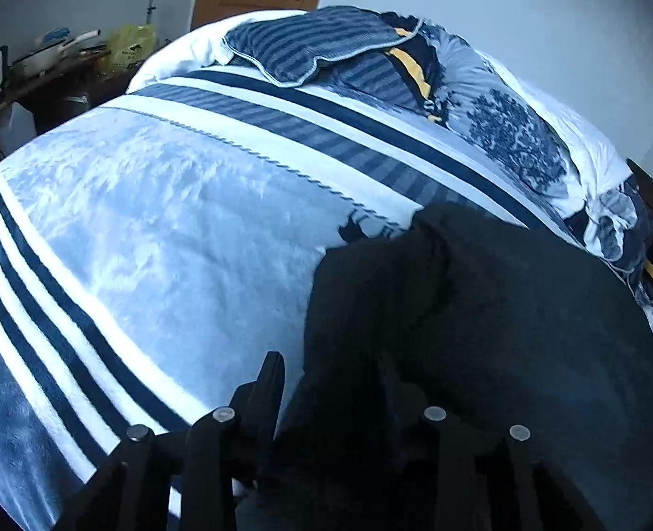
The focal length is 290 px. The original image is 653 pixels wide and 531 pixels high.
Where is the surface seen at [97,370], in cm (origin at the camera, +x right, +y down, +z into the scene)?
(-13.8, 6.0, 12.6)

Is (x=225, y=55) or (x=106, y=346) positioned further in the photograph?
(x=225, y=55)

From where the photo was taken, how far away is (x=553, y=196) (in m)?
0.604

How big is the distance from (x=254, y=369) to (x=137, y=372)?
7.3 centimetres

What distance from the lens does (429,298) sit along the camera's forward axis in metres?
0.155

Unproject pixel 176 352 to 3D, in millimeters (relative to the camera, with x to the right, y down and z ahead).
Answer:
(-89, 50, 150)

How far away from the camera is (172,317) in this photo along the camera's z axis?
164 millimetres

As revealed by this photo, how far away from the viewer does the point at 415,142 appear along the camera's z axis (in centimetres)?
51.5

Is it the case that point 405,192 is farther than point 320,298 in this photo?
Yes

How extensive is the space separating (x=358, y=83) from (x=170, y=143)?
1.848ft

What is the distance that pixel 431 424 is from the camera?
6.5 cm

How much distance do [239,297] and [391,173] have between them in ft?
0.943

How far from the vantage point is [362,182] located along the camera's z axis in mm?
338

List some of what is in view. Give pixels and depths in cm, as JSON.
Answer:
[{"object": "blue-and-white striped blanket", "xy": [145, 244], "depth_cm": 19.2}]

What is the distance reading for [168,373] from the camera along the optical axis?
141 mm

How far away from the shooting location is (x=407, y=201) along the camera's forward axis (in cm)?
33.9

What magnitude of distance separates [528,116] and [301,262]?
78.5 centimetres

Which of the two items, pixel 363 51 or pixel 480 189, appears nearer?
pixel 480 189
